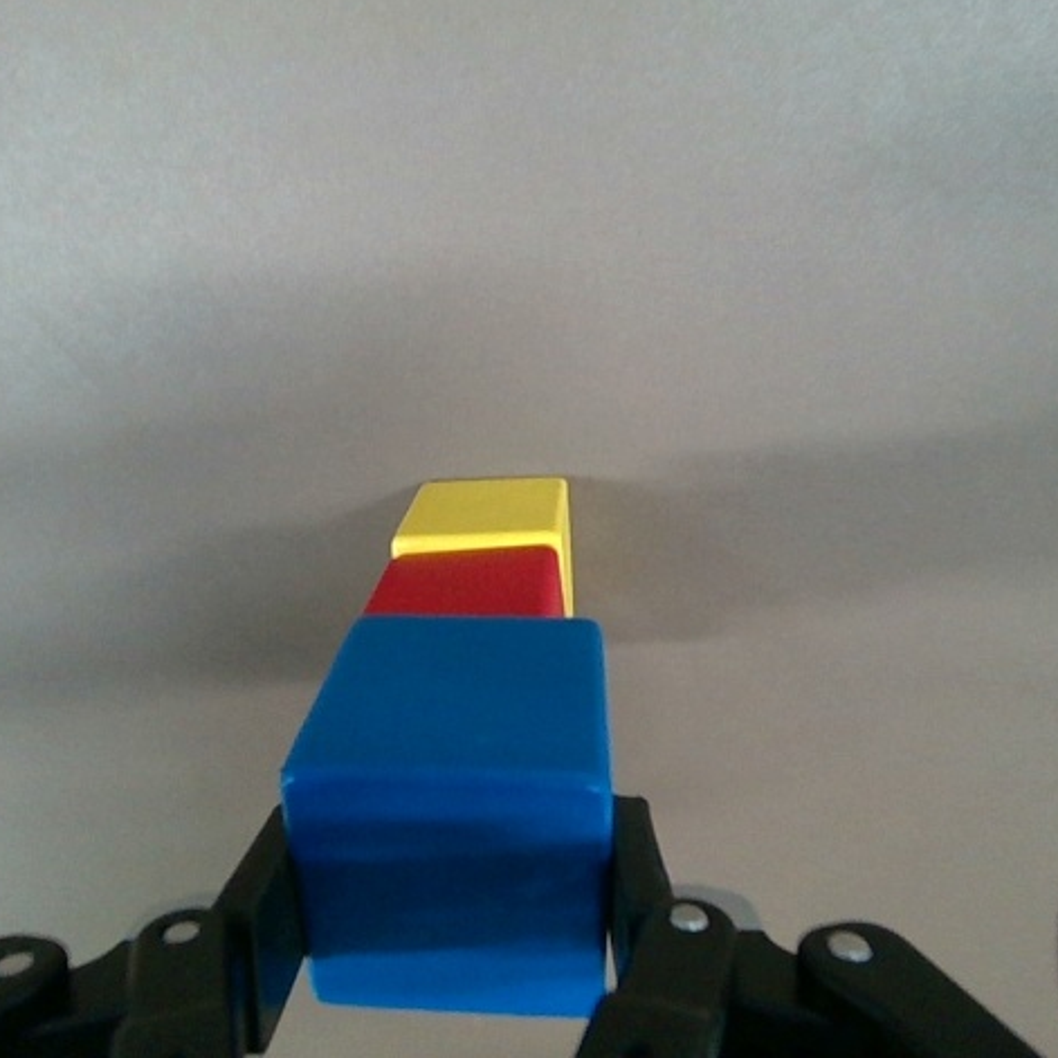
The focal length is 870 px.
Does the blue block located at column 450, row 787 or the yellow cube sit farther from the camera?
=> The yellow cube
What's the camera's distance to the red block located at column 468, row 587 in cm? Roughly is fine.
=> ~23cm
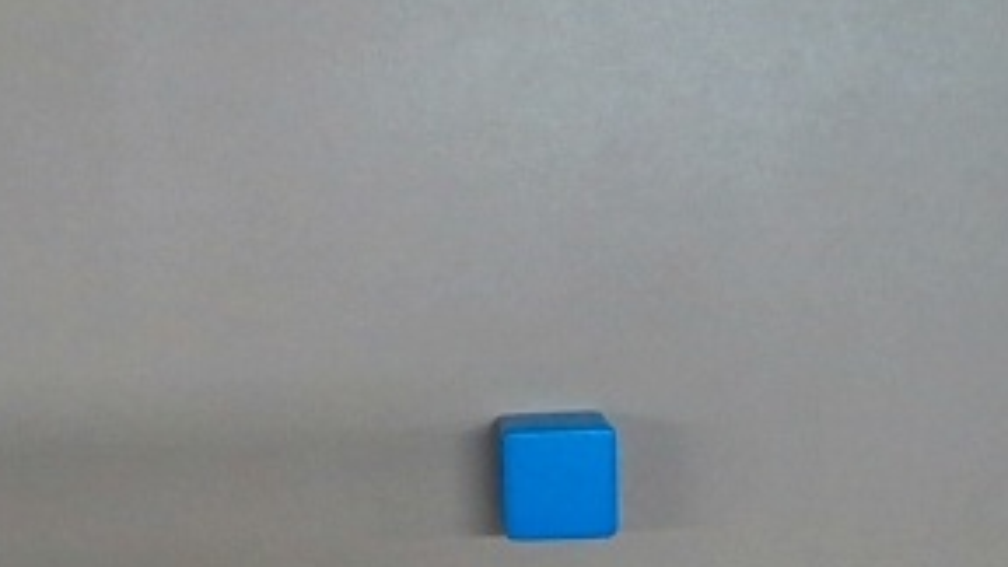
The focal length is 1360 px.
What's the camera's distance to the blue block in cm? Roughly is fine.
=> ~59cm
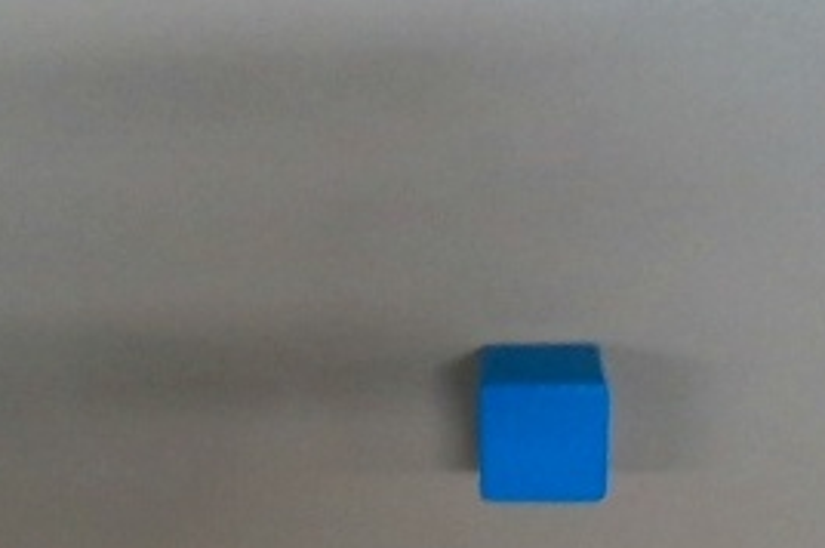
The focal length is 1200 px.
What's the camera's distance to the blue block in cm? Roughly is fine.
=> ~46cm
